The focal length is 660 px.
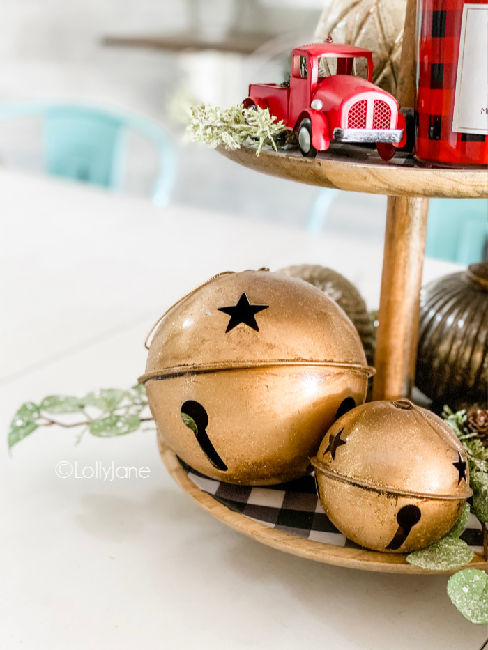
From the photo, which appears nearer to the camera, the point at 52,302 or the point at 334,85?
the point at 334,85

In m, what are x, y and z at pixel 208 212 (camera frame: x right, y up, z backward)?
(-0.07, 0.22, -1.26)

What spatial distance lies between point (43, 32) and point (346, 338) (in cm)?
303

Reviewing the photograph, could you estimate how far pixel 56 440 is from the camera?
0.61 m

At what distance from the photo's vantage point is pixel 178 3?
280 cm

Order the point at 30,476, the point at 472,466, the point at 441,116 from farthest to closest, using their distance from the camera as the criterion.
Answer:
the point at 30,476 > the point at 472,466 > the point at 441,116

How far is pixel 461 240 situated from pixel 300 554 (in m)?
0.90

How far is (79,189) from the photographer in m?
1.32

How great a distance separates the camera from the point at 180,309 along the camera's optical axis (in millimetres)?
468

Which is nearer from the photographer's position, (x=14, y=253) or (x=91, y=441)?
(x=91, y=441)

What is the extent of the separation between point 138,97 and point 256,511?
2.77 metres

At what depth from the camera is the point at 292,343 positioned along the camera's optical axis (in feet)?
1.41

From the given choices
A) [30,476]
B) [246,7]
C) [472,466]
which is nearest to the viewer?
[472,466]

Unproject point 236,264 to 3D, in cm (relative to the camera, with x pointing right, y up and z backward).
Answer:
(-1, 10, -105)

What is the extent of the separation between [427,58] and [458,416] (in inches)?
10.4

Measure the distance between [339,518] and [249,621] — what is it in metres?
0.09

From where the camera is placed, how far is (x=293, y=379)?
425 mm

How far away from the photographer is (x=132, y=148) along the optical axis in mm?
2986

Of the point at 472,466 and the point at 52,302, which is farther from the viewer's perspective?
the point at 52,302

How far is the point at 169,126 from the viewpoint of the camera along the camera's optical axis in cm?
290

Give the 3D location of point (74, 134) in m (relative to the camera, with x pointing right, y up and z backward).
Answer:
(-0.40, 0.45, -1.55)

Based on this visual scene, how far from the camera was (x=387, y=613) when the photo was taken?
417 millimetres

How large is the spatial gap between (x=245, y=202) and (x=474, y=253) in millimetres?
1830
